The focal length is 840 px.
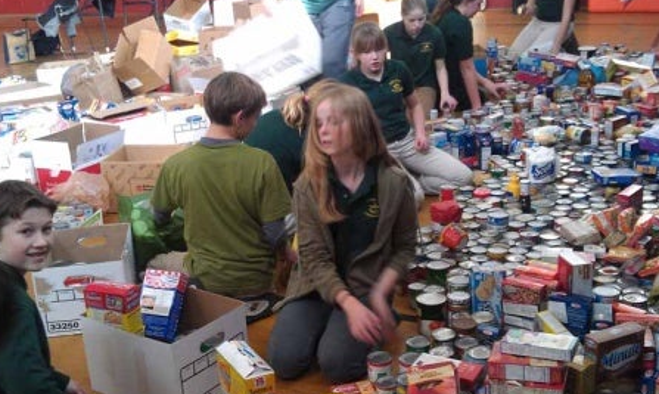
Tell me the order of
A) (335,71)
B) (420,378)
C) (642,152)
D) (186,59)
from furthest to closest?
(186,59) > (335,71) > (642,152) > (420,378)

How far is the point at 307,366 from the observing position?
3064 mm

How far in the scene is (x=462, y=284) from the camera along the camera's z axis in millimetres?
3107

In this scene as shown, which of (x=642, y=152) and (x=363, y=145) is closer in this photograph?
(x=363, y=145)

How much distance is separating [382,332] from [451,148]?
2289 mm

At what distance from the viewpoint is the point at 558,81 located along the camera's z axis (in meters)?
6.12

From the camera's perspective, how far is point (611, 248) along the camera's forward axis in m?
3.55

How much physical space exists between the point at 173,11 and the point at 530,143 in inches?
169

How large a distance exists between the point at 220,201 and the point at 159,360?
760mm

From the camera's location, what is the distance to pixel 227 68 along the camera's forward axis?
535cm

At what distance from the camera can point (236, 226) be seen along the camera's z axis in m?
3.32

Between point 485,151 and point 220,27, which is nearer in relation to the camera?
point 485,151

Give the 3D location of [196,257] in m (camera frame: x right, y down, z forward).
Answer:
(-0.53, 0.24, 3.38)

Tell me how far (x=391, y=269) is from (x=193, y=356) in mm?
753

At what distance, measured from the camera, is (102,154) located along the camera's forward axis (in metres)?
4.75

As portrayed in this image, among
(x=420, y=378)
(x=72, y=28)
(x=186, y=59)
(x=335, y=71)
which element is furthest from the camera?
(x=72, y=28)

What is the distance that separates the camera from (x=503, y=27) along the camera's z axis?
382 inches

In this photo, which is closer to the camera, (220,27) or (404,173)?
(404,173)

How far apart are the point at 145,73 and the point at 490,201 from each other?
326 cm

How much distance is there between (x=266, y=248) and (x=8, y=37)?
728 centimetres

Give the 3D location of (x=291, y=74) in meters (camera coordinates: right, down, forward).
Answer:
(-0.24, -0.76, 5.18)

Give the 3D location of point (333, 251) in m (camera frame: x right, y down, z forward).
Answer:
(0.02, 0.20, 3.06)

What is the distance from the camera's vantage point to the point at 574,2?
6.64m
